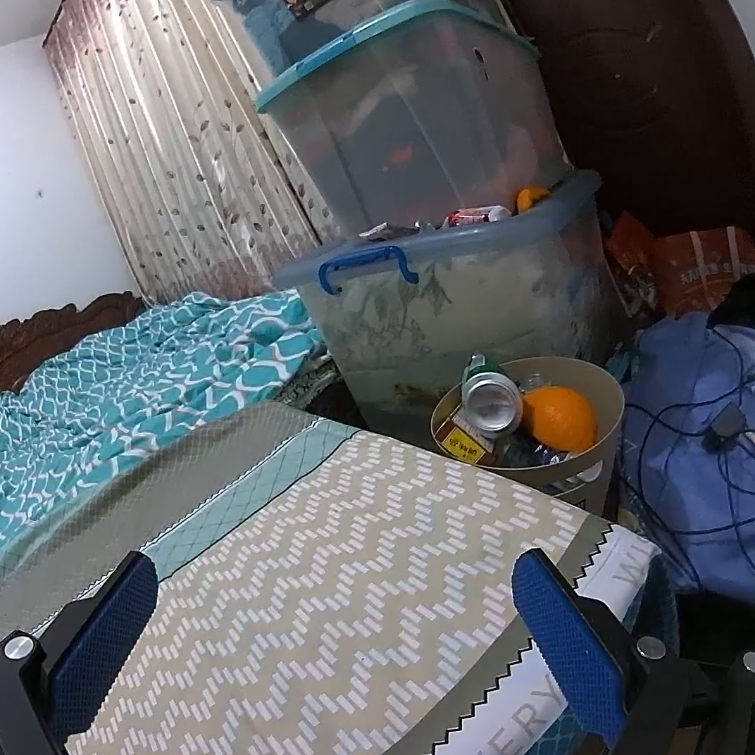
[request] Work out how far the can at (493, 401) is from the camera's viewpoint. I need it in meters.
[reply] 0.391
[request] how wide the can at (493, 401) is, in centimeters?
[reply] 7.2
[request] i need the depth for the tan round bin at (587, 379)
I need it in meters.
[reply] 0.434
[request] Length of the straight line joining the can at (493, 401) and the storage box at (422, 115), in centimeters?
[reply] 37.7
